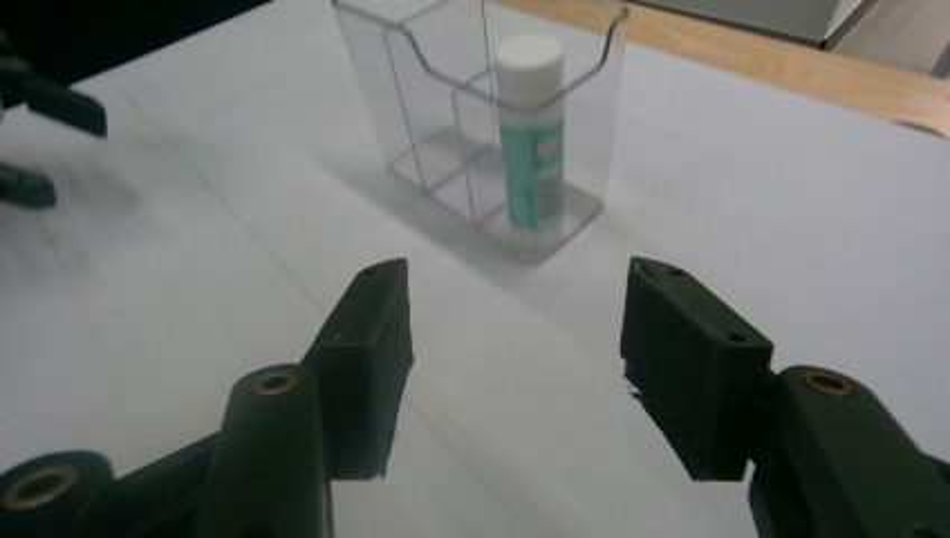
Along its longest axis, the glue stick seen at (529, 54) measures 8.7 cm.
The real-world width of the glue stick seen at (529, 54) is close to 2.5 cm.
In this image, the depth of the glue stick seen at (529, 54) is roughly 20.6 cm.
